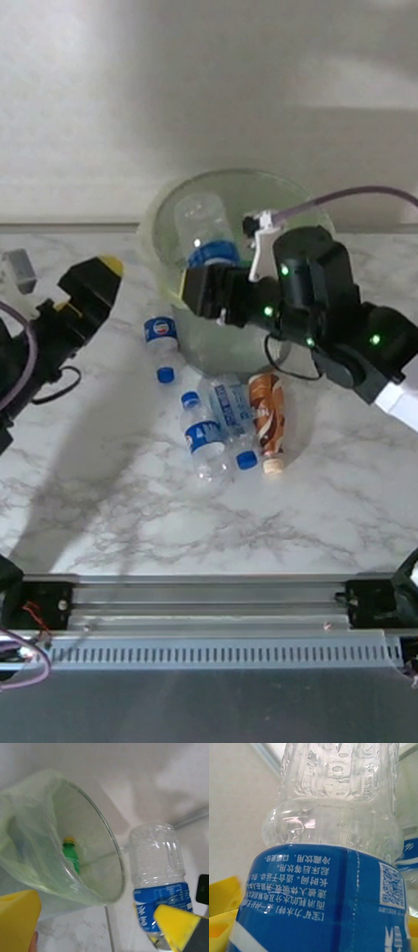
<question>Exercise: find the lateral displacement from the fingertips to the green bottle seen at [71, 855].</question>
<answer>Left by 14.1 centimeters.</answer>
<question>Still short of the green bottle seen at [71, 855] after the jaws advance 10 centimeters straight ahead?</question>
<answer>Yes.</answer>
